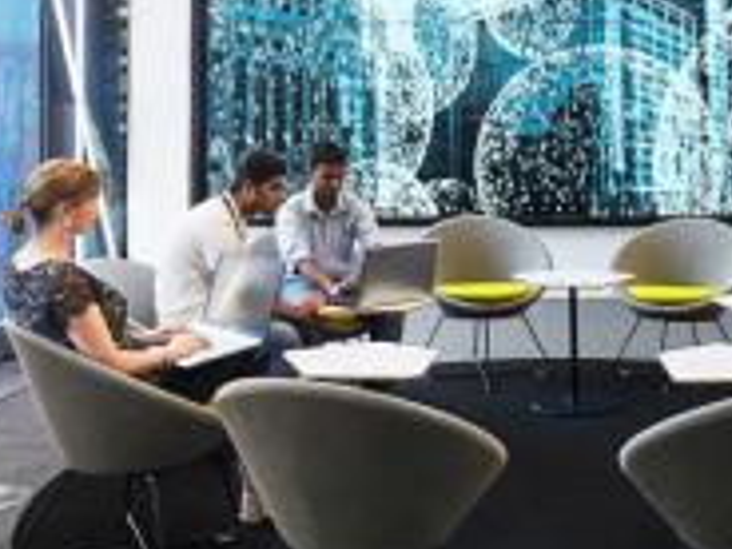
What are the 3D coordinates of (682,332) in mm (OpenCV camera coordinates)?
(2058, 370, 8149)

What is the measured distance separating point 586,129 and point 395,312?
344cm

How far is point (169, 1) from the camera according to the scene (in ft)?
30.4

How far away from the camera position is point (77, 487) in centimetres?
510

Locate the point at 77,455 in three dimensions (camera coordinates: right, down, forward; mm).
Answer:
(-854, 535, 4006)

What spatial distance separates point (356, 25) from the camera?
30.0 feet

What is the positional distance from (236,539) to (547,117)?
17.4ft

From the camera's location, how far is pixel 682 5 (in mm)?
8844

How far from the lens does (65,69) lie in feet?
28.0

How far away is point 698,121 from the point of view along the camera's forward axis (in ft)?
29.3

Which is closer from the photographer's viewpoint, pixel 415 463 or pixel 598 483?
pixel 415 463

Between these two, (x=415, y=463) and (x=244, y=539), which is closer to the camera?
(x=415, y=463)

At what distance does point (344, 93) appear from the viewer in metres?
9.18

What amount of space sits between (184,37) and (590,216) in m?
3.20

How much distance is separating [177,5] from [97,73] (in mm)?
749

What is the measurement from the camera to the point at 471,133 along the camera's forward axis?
9134mm

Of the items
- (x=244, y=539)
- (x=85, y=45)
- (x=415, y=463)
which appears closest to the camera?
(x=415, y=463)

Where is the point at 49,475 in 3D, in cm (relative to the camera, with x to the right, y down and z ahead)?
(-123, 78, 530)

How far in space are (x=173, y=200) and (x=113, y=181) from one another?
441mm

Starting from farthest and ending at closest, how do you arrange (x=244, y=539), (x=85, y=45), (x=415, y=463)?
(x=85, y=45) → (x=244, y=539) → (x=415, y=463)

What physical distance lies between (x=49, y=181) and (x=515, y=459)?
2.29 m

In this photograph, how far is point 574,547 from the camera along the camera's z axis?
423 cm

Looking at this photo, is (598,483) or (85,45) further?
(85,45)
